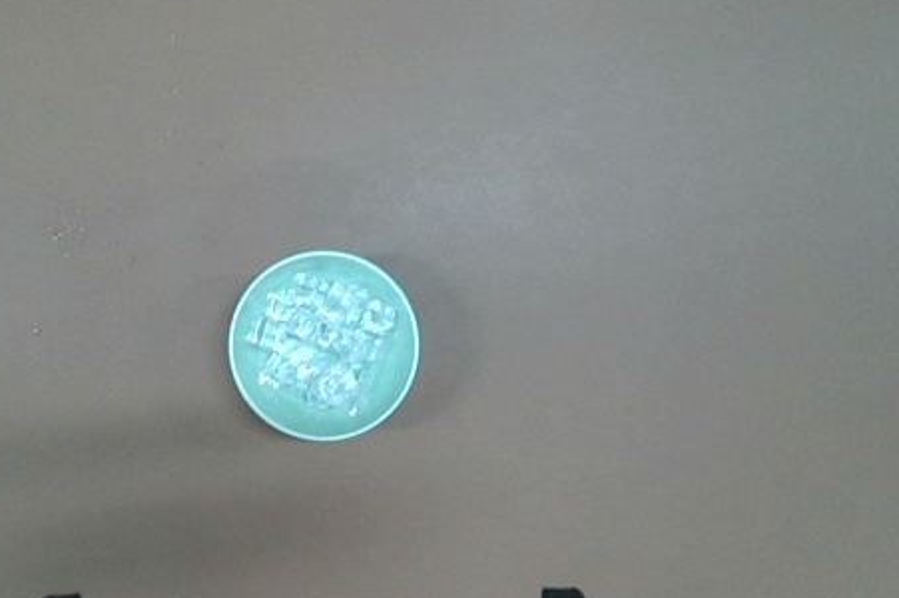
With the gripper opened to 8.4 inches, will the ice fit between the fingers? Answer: Yes
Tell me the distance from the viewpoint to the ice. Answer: 22.6 inches
